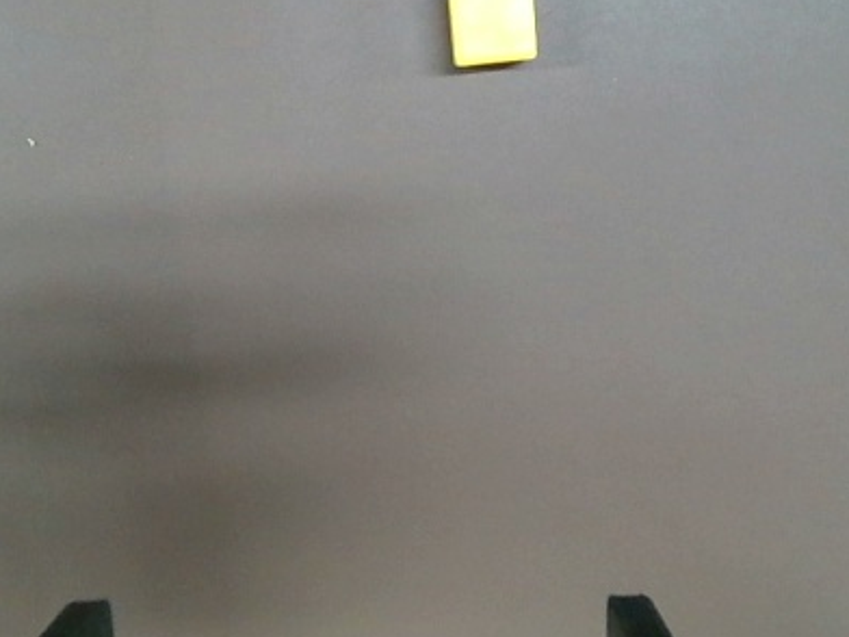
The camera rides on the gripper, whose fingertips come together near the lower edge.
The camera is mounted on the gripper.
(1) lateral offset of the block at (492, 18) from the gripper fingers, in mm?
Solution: Right 61 millimeters.
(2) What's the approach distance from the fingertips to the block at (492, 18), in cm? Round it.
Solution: 37 centimeters.
